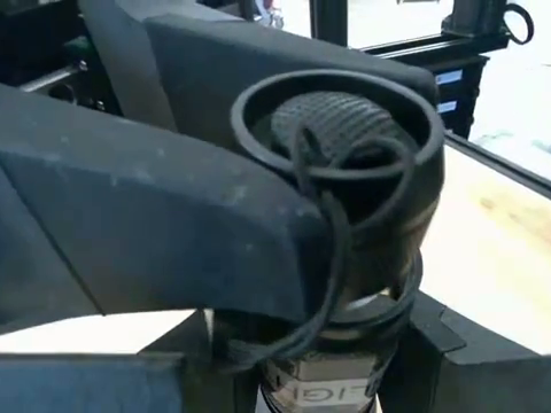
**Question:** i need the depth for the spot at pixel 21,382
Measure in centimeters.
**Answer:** Estimated at 3.6 centimeters.

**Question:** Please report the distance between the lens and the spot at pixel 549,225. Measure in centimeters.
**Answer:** Estimated at 24.4 centimeters.

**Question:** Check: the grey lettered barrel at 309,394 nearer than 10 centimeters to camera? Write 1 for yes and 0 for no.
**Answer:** 1

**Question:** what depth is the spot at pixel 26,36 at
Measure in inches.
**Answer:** It's roughly 4.3 inches from the lens.

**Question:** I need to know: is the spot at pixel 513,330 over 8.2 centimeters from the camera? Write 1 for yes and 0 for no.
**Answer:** 1

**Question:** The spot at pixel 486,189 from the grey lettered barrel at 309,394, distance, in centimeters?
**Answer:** approx 27.1 centimeters

